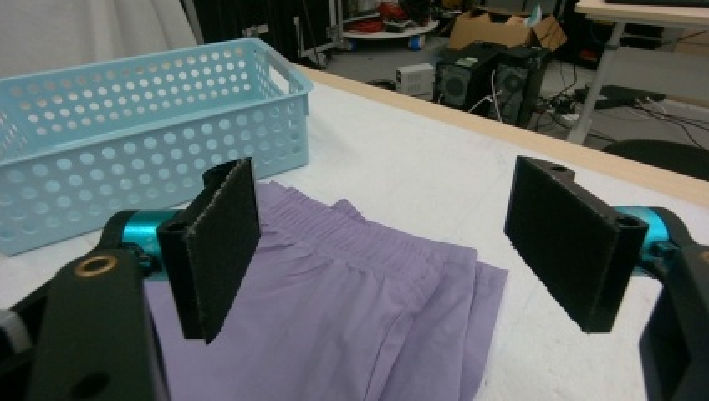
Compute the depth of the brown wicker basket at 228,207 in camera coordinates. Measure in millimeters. This photo doesn't show any brown wicker basket.
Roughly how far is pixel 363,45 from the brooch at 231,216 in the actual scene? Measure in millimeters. This photo doesn't show any brooch.
What depth does the camera see the basket at 142,117 at? Measure in millimeters. 463 millimetres.
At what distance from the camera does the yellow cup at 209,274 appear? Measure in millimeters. I'd need a view that shows the yellow cup, and this one doesn't.
